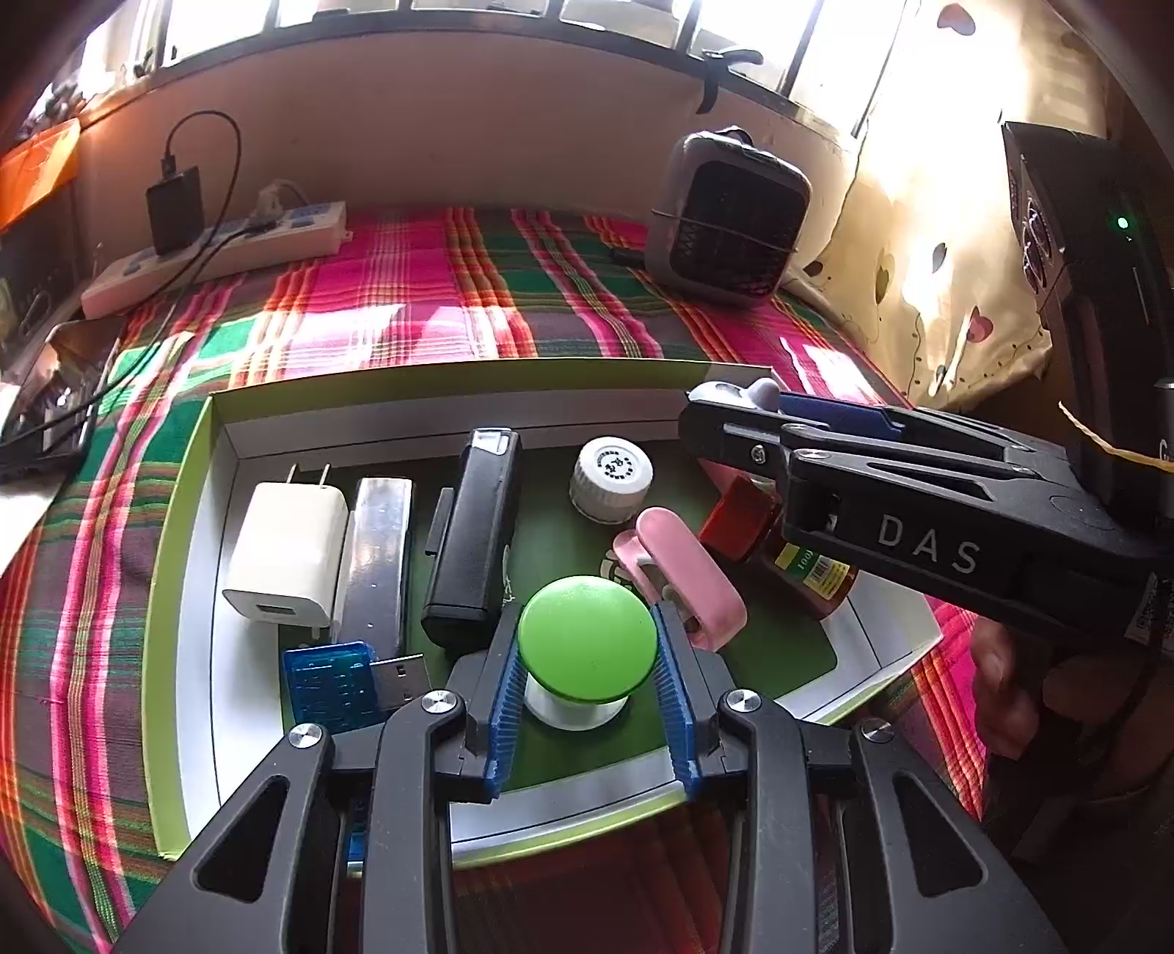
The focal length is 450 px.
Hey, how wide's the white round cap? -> About 2.6 cm
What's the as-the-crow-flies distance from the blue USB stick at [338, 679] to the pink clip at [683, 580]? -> About 9.6 cm
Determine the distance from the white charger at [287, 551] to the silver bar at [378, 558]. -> About 2.9 cm
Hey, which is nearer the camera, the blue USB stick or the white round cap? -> The blue USB stick
